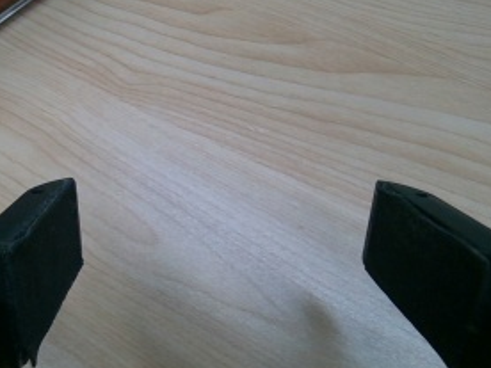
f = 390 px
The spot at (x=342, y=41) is 0.0 inches above the table.
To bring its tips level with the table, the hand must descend 0.9 inches.
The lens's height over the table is 4.7 inches.
